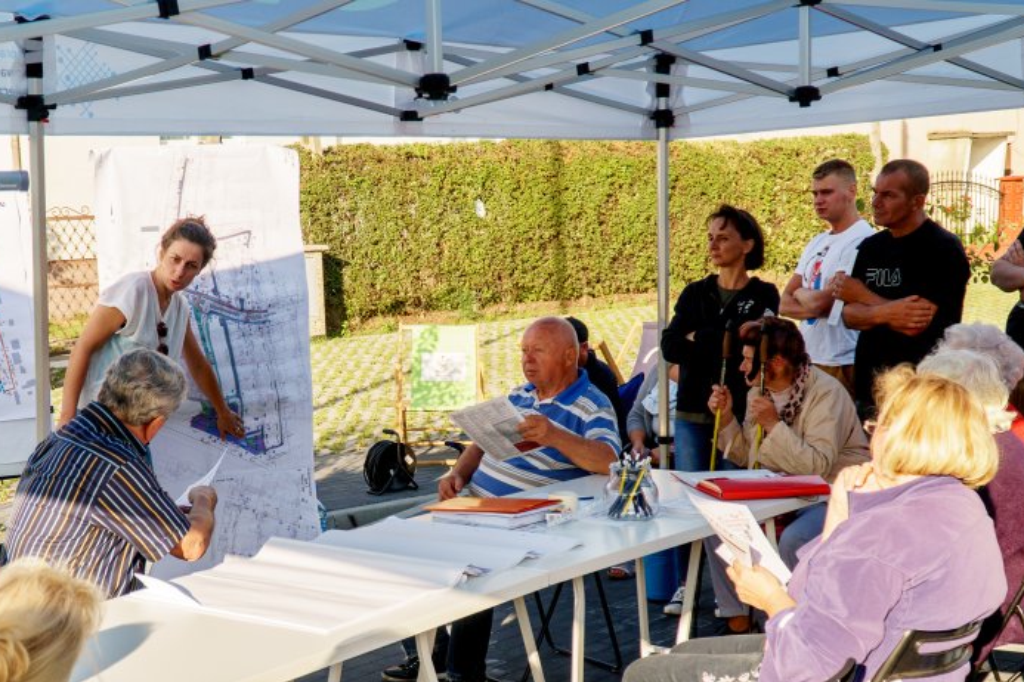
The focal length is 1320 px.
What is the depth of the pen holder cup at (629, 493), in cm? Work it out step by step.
Edge pixels: (631, 459), (631, 521)
True size ≈ 19.4 cm
Size in pixels = 521 - 459 = 62 px
Depth = focal length · true size / size in pixels = 1320 · 19.4 / 62 = 413.0 cm
